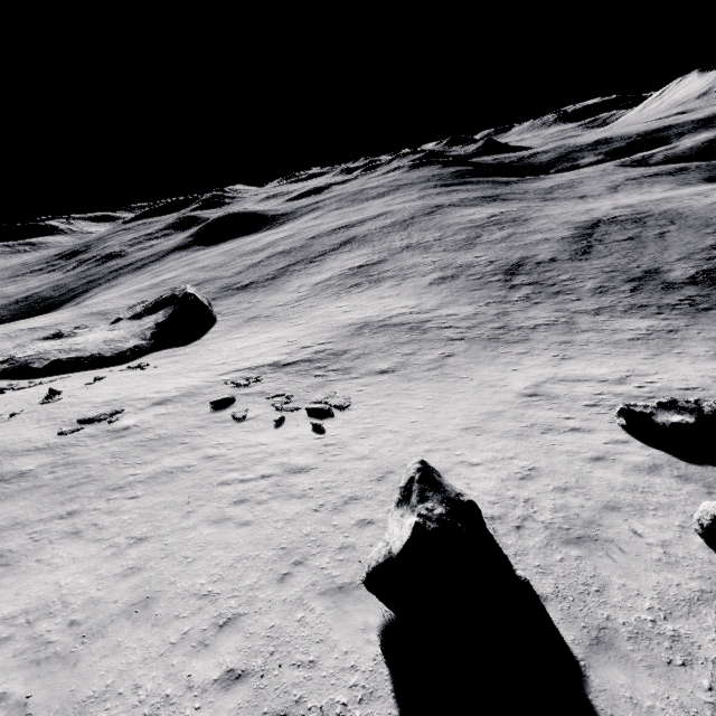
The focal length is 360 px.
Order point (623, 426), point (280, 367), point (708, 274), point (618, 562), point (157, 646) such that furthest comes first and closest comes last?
point (708, 274)
point (280, 367)
point (623, 426)
point (618, 562)
point (157, 646)

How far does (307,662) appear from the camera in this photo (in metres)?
6.50

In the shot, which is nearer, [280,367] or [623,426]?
[623,426]

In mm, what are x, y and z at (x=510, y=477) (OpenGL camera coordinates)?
(4772, -3723, -11188)

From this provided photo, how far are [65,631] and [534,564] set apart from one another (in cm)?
1018

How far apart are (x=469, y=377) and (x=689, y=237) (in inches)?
1423

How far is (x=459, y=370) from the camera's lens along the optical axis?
806 inches

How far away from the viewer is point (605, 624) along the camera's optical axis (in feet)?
22.0

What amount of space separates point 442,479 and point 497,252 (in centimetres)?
4402

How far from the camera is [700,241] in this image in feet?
118

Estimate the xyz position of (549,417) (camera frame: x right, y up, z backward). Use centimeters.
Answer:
(797, -249, -1487)

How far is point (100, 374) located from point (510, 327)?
1311 inches

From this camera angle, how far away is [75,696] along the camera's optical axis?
20.9 feet

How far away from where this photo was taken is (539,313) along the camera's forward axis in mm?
28719

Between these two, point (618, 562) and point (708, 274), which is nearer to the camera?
point (618, 562)

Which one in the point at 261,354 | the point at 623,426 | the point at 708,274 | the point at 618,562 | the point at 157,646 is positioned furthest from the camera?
the point at 708,274

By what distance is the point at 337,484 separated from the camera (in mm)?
11250

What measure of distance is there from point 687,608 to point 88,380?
33902 mm

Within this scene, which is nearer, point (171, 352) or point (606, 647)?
point (606, 647)

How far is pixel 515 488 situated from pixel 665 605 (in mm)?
4002

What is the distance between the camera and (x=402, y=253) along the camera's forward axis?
56156 mm

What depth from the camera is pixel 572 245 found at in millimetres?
42094

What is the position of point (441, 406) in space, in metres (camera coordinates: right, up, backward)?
(3.86, -2.25, -16.56)
